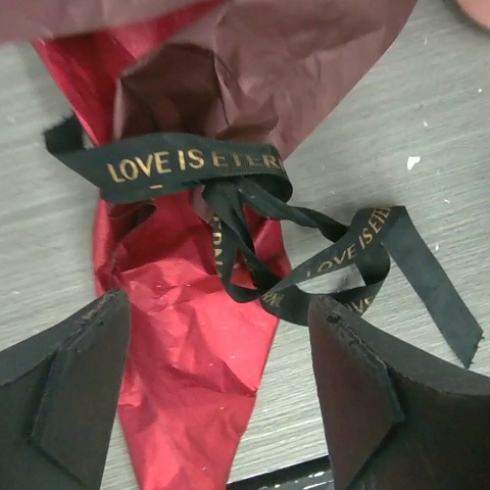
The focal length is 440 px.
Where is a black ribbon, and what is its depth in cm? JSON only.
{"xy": [159, 163], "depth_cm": 20.6}
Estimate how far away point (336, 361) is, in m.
0.110
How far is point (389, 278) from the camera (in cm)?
31.3
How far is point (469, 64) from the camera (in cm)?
30.1
